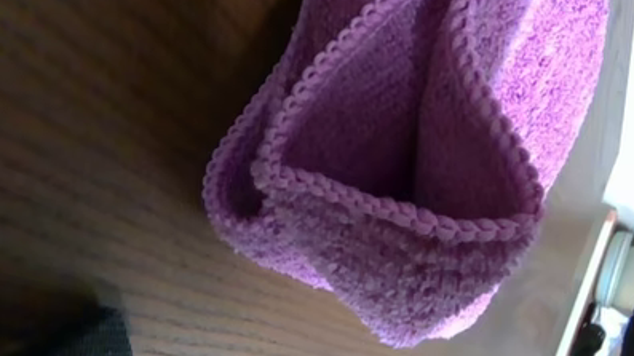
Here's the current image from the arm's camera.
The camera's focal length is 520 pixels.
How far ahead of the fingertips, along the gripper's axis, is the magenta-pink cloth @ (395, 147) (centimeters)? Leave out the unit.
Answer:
1.7
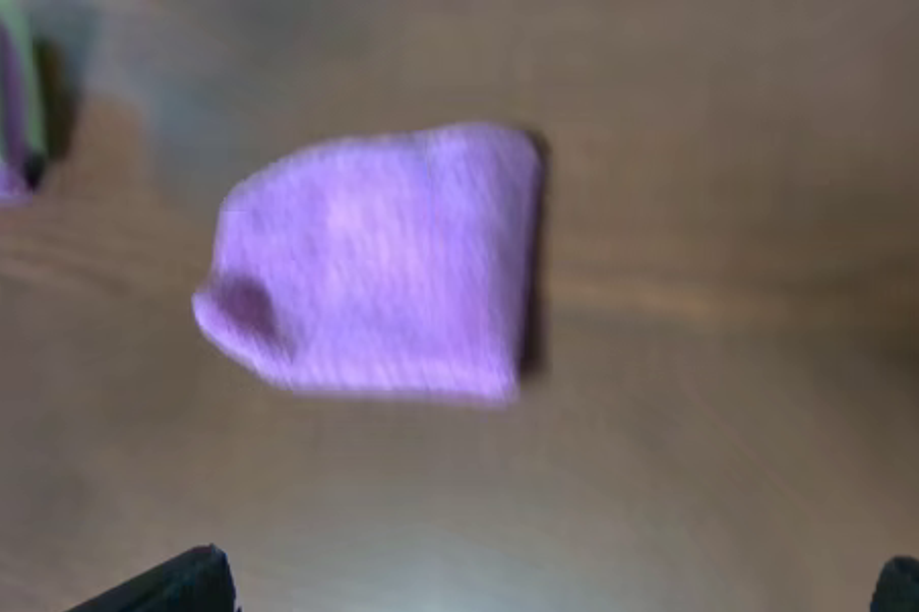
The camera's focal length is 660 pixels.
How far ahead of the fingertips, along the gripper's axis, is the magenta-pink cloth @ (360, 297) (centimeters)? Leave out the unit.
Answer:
22.8
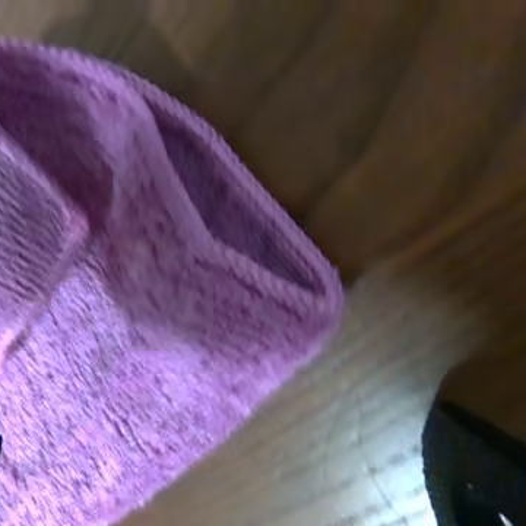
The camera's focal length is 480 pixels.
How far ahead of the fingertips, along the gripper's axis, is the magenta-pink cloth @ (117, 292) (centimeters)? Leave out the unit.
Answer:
3.9
